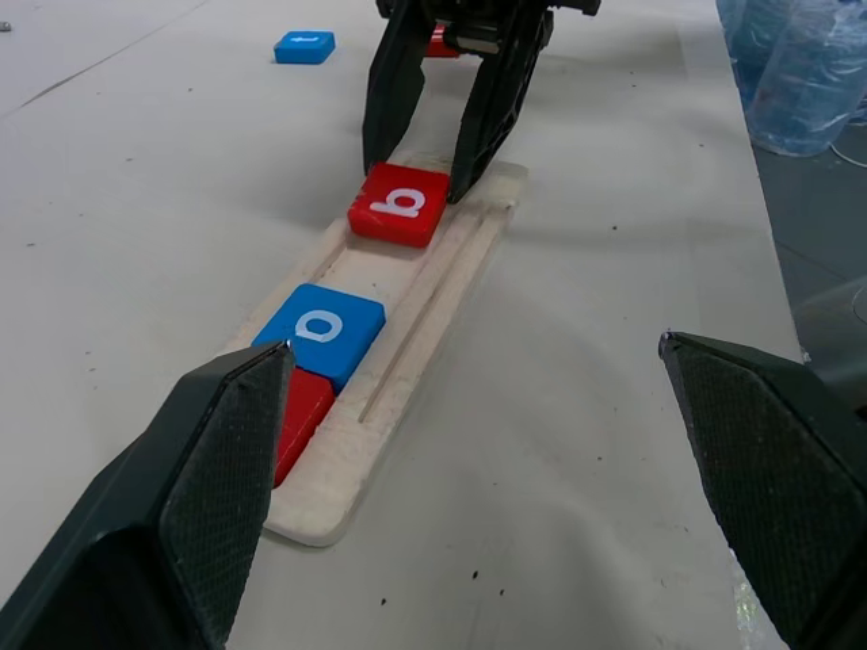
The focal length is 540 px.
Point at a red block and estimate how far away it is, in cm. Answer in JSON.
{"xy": [398, 206], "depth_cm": 19.9}
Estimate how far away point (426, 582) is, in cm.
12.5
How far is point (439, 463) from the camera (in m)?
0.145
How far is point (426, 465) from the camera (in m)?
0.145
